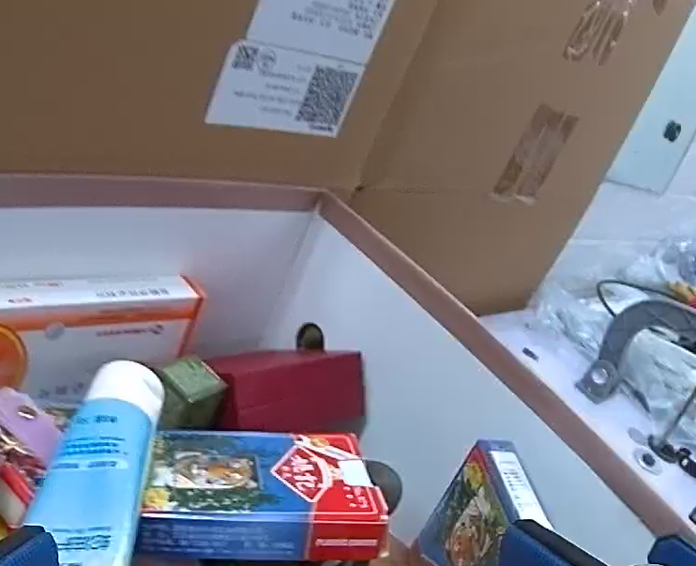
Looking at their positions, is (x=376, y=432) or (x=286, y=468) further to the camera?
(x=376, y=432)

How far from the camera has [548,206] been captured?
571 millimetres

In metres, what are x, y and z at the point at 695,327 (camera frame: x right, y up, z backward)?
(0.280, -0.029, -0.515)

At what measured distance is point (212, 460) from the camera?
0.824 ft

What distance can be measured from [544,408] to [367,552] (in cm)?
9.9

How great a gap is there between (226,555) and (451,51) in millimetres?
283

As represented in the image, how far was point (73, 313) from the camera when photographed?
28.6 centimetres

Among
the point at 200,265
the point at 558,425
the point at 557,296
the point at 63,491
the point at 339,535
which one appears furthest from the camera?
the point at 557,296

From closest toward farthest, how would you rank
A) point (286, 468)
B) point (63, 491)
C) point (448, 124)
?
point (63, 491) < point (286, 468) < point (448, 124)

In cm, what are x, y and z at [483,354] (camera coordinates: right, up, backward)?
(6.0, -3.0, -30.3)

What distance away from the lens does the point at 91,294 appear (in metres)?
0.294

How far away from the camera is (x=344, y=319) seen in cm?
36.4

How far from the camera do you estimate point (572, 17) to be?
422 mm

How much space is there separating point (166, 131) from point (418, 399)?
167 millimetres

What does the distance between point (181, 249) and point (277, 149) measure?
6.7 cm

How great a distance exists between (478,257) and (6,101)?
38.7 centimetres

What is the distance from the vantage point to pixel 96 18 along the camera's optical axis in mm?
236

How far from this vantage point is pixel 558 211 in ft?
1.935

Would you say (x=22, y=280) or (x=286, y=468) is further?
(x=22, y=280)

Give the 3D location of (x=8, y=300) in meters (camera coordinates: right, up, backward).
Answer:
(-0.138, -0.005, -0.265)

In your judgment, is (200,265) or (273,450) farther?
(200,265)

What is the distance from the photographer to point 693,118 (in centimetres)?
76.8
